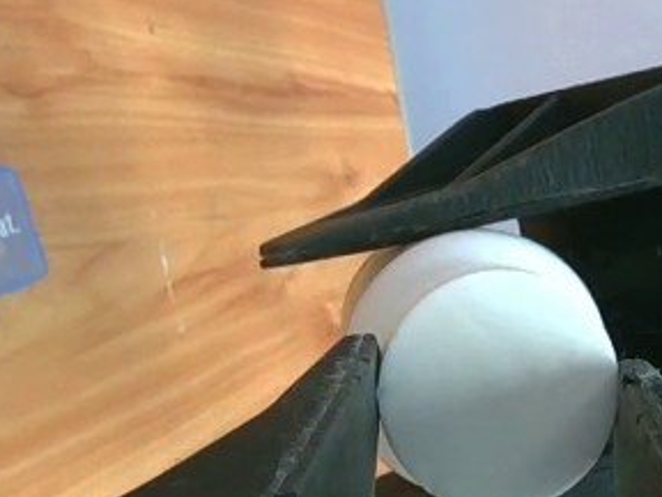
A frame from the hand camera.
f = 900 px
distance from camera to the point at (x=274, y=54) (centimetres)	52.2
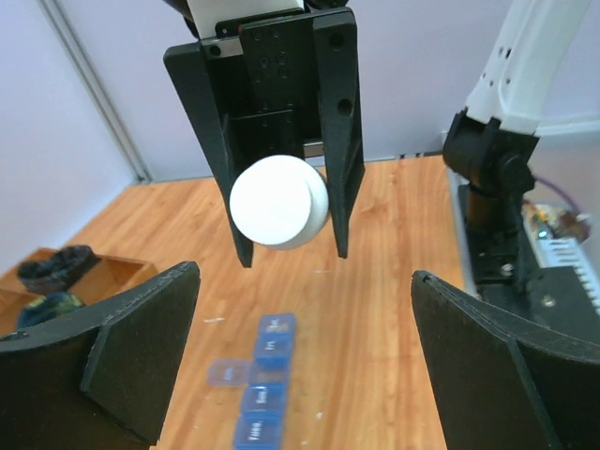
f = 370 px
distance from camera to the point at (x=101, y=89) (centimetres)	81.8
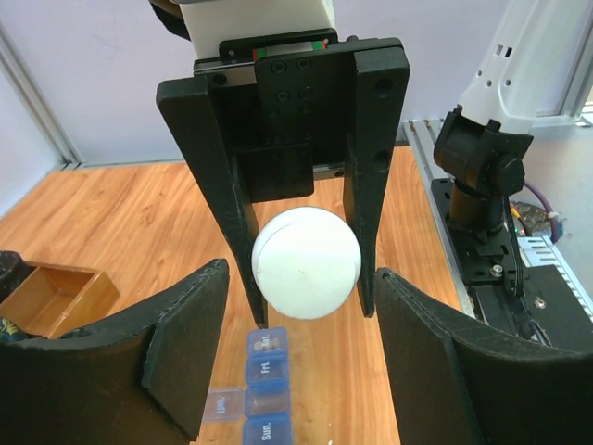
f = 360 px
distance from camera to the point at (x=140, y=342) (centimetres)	7.2
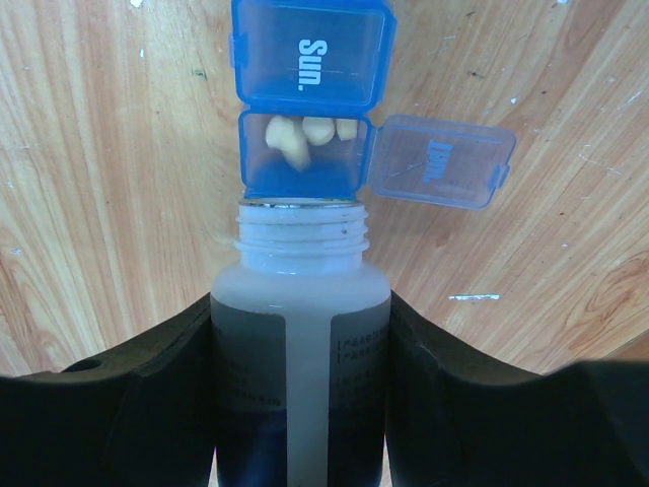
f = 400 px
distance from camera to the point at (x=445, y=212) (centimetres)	16.3
